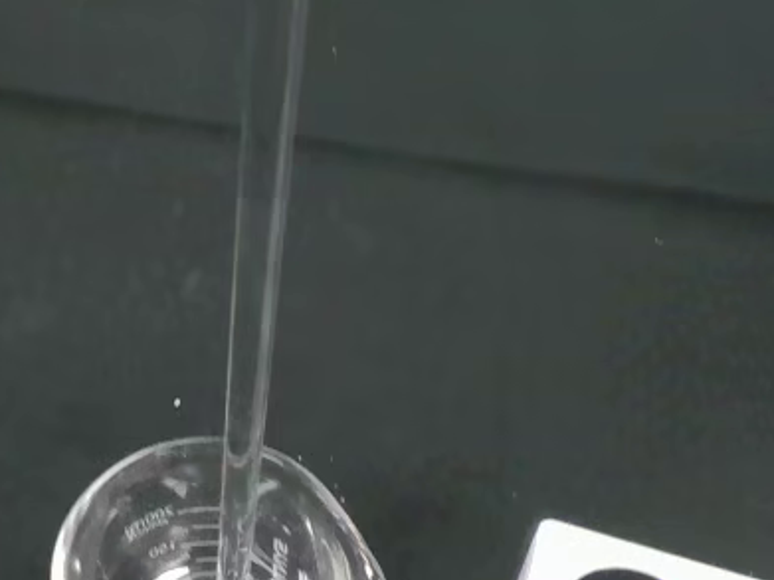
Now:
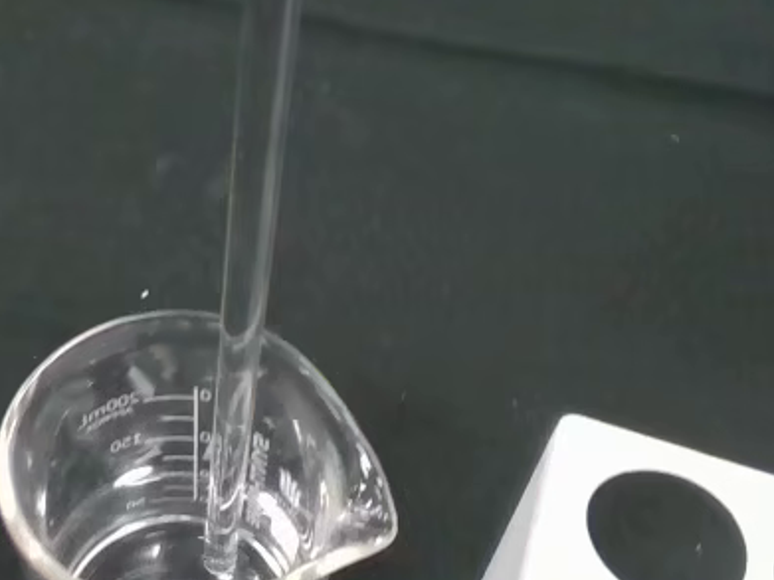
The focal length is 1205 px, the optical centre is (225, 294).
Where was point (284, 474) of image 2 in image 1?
[301, 574]
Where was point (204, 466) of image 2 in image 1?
[232, 565]
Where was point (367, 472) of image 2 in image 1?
[369, 577]
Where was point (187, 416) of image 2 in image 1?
[214, 524]
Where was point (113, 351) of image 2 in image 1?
[150, 472]
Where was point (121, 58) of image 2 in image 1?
[150, 181]
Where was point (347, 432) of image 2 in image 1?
[352, 541]
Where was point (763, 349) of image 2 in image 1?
[740, 440]
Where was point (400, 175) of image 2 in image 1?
[406, 284]
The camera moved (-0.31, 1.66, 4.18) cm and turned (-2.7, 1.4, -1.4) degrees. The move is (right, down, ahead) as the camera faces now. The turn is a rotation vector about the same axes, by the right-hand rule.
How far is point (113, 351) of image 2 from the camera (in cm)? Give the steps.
Match in image 1: (150, 472)
Lens distortion: small
Corrected for the turn = (150, 472) rotated by (2.7, -1.4, 1.4) degrees = (117, 412)
Parallax in y = 412 − 351 = 61 px
Pixels from centre = 412 − 294 = 118 px
Depth = (focal length × move down − pixels from centre × move ahead) / parallax = (1205 × 1.66 − 118 × 4.18) / 61 = (2000.3 − 493.24) / 61 = 1507.06 / 61 = 24.7 cm
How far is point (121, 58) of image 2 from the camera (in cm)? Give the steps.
Match in image 1: (150, 181)
Lens distortion: small
Corrected for the turn = (150, 181) rotated by (2.7, -1.4, 1.4) degrees = (123, 121)
Parallax in y = 121 − 58 = 63 px
Pixels from centre = 121 − 294 = -173 px
Depth = (focal length × move down − pixels from centre × move ahead) / parallax = (1205 × 1.66 − (-173) × 4.18) / 63 = (2000.3 − (-723.14)) / 63 = 2723.44 / 63 = 43.2 cm
